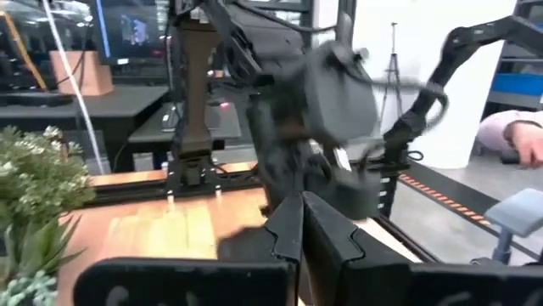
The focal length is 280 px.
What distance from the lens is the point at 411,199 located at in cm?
242.7

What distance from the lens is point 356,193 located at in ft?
0.748

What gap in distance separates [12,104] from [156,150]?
1.508 feet

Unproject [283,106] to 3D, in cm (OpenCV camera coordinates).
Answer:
(0.8, -3.9, 22.1)

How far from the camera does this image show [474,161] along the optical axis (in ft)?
10.915

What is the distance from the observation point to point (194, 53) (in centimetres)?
47.1

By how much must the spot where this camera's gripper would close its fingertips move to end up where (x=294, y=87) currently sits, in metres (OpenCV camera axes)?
(0.005, -0.070, 0.095)

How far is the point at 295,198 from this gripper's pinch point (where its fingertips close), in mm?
16

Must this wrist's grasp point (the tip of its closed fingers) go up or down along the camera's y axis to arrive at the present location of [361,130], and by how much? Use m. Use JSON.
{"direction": "up", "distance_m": 0.038}

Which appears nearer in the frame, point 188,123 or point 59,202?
point 59,202

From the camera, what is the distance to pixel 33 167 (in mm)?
342

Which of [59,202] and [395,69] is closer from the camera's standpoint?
[59,202]

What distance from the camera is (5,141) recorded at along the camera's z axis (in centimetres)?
34.1

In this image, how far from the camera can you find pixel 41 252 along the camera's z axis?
1.070 feet

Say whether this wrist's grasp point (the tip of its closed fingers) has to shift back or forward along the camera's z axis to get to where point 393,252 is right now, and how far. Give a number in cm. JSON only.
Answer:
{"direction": "back", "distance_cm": 4.9}

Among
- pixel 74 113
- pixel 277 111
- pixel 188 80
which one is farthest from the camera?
pixel 74 113

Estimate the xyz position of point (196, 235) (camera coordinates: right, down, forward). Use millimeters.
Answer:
(-143, 148, 506)

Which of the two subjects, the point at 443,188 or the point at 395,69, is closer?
the point at 443,188

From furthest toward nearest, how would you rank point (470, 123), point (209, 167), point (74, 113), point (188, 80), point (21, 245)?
1. point (470, 123)
2. point (74, 113)
3. point (209, 167)
4. point (188, 80)
5. point (21, 245)

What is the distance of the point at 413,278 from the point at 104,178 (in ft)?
2.594

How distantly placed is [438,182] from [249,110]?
3.045m

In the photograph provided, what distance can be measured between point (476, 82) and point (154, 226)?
10.673 feet

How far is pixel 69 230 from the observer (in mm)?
365

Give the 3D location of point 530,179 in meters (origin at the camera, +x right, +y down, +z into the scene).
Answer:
(2.696, 0.252, 2.859)

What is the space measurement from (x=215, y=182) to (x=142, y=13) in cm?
69.2

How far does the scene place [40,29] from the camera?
8.021 ft

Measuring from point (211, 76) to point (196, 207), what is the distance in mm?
280
